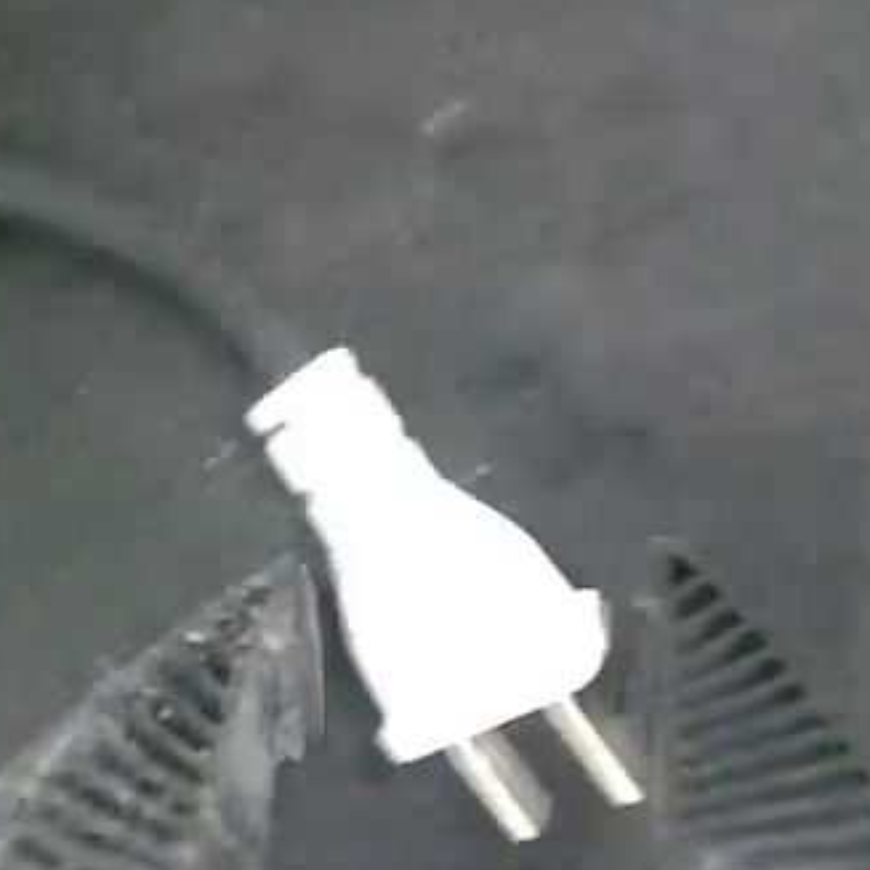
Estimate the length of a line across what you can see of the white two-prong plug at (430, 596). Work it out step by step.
Actual span ≈ 2.2 cm
Opposite edges: (343, 632), (543, 551)
Span in the image = √((543 - 343)² + (632 - 551)²) = 216 px
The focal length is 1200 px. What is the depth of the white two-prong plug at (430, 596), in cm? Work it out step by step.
Distance from the camera = focal length × actual span / span in the image = 1200 × 2.2 / 216 = 12.2 cm
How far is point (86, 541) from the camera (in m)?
0.12
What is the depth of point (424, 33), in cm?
12.1
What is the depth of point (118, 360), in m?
0.12
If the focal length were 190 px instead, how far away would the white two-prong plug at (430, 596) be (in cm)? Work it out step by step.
Distance from the camera = focal length × actual span / span in the image = 190 × 2.2 / 216 = 1.9 cm
